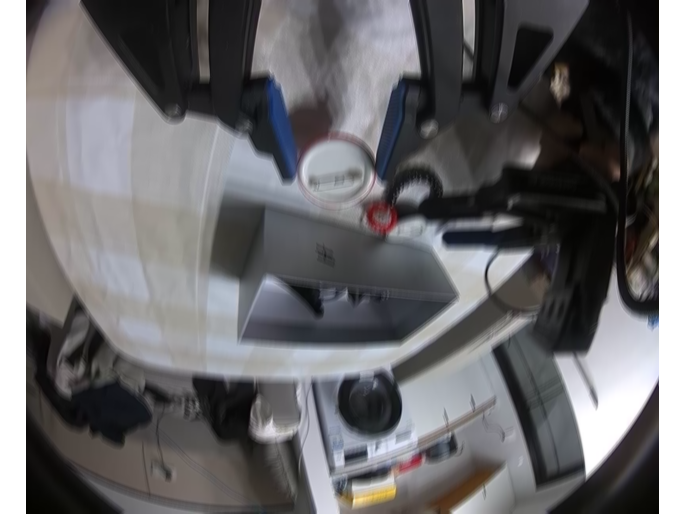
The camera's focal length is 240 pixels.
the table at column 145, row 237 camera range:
6 in
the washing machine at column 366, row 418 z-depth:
46 in
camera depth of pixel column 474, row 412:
57 in
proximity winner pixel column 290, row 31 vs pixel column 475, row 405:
pixel column 290, row 31
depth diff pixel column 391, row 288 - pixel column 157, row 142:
2 in
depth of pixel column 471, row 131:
6 in
